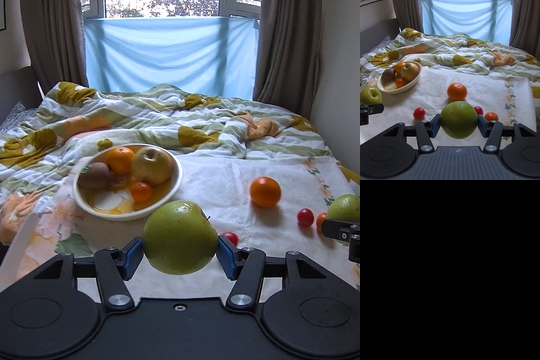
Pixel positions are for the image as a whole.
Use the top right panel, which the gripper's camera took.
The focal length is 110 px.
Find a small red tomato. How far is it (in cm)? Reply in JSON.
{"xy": [419, 113], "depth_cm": 26.9}
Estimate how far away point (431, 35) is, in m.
1.326
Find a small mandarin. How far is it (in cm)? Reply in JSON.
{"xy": [491, 116], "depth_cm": 24.8}
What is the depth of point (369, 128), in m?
0.238
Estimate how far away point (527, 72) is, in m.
0.713
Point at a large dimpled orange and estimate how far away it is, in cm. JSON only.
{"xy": [457, 91], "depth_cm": 29.9}
